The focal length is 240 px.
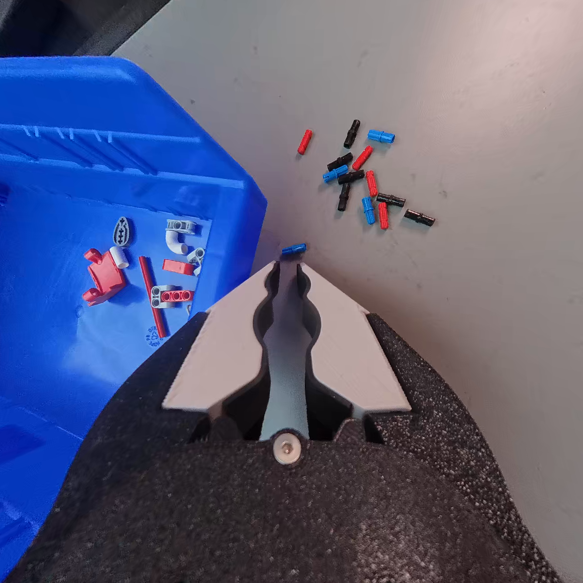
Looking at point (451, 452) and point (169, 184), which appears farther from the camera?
point (169, 184)

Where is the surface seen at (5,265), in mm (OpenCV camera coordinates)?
(-268, -25, 228)

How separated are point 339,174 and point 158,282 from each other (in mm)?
148

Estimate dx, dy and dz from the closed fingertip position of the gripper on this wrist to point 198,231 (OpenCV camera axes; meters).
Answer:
(-0.067, -0.028, 0.022)

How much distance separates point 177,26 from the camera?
200mm

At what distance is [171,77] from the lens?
198mm

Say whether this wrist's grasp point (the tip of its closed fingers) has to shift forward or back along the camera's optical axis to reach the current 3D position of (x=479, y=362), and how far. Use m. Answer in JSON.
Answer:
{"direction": "back", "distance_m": 0.024}

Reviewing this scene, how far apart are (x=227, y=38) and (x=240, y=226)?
0.585 feet

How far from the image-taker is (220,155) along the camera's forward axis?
0.326ft

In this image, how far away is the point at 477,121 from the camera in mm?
138

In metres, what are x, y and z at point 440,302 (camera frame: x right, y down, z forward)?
(0.083, 0.006, 0.136)

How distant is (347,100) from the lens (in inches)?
6.25

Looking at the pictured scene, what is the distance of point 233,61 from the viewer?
0.184m

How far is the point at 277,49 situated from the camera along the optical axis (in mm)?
175

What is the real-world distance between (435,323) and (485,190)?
78 mm

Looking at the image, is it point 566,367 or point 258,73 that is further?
point 258,73

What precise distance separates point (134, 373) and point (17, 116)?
133 millimetres

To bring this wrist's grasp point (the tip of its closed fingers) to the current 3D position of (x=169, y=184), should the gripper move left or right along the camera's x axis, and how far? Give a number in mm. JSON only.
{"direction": "left", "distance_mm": 66}

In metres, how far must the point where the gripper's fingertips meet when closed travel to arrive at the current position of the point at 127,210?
0.145

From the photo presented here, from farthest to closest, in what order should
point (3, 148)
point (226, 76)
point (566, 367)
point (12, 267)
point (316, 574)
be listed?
point (12, 267)
point (226, 76)
point (3, 148)
point (566, 367)
point (316, 574)

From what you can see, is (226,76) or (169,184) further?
(226,76)

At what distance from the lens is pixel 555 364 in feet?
0.395

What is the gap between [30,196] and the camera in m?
0.225

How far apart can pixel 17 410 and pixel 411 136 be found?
36.0 cm

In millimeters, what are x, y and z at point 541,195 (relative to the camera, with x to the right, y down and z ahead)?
(130, -50, 127)

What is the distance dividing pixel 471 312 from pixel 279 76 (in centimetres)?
19.8

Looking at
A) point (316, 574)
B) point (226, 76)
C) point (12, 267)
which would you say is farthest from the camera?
point (12, 267)
